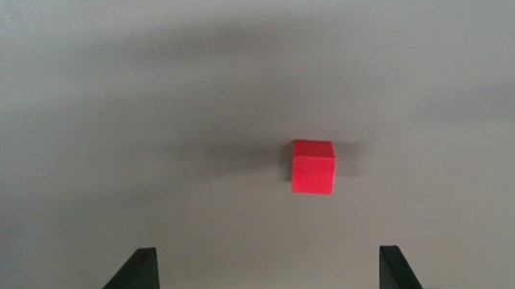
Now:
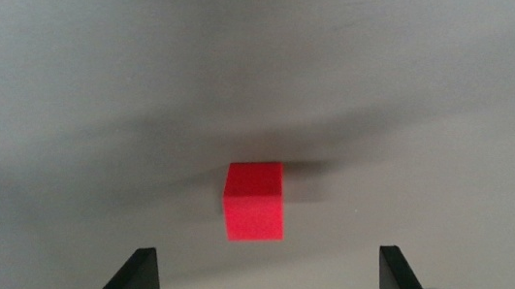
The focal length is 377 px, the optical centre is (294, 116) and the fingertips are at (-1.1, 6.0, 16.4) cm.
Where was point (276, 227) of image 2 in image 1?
[328, 184]
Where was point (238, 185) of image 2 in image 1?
[303, 149]
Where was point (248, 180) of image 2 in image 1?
[309, 148]
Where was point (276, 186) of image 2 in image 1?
[330, 153]
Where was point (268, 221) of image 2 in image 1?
[323, 178]
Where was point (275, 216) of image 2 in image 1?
[329, 175]
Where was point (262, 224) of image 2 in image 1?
[318, 180]
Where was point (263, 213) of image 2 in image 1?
[320, 172]
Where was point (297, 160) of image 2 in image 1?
[344, 141]
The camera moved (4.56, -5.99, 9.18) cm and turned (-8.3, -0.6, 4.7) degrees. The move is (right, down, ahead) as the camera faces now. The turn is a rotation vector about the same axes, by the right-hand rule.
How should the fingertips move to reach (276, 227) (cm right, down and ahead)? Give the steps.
Match in image 1: (328, 184)
Lens distortion: small
Corrected for the turn = (328, 184) rotated by (8.3, 0.6, -4.7) degrees = (335, 126)
Shift in y = 126 − 227 = -101 px
Pixels from centre = 126 − 116 = 10 px
Depth = (focal length × move down − pixels from centre × move ahead) / shift = (377 × (-5.99) − 10 × 9.18) / (-101) = (-2258.23 − 91.8) / (-101) = -2350.03 / (-101) = 23.3 cm
Right of the camera = (x − centre x) × depth / focal length = (276 − 294) × 23.3 / 377 = -1.1 cm
Down from the camera = (y − centre y) × depth / focal length = (227 − 116) × 23.3 / 377 = 6.9 cm
From the fingertips = (right, down, depth) − fingertips = (-1.1, 6.9, 23.3) − (-1.1, 6.0, 16.4) = (0.0, 0.9, 6.9) cm
Between the fingers? no
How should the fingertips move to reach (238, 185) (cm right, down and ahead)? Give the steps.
Match in image 1: (303, 149)
Lens distortion: small
Corrected for the turn = (303, 149) rotated by (8.3, 0.6, -4.7) degrees = (307, 93)
Shift in y = 93 − 185 = -92 px
Pixels from centre = 93 − 116 = -23 px
Depth = (focal length × move down − pixels from centre × move ahead) / shift = (377 × (-5.99) − (-23) × 9.18) / (-92) = (-2258.23 − (-211.14)) / (-92) = -2047.09 / (-92) = 22.3 cm
Right of the camera = (x − centre x) × depth / focal length = (238 − 294) × 22.3 / 377 = -3.3 cm
Down from the camera = (y − centre y) × depth / focal length = (185 − 116) × 22.3 / 377 = 4.1 cm
From the fingertips = (right, down, depth) − fingertips = (-3.3, 4.1, 22.3) − (-1.1, 6.0, 16.4) = (-2.2, -1.9, 5.9) cm
Between the fingers? no
